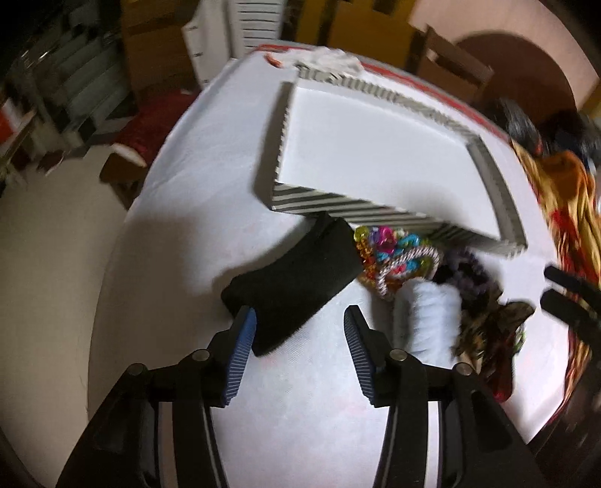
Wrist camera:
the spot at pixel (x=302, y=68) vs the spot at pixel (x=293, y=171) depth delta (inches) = 1.5
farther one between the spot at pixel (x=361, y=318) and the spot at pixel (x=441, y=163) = spot at pixel (x=441, y=163)
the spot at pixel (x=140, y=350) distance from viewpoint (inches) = 5.1
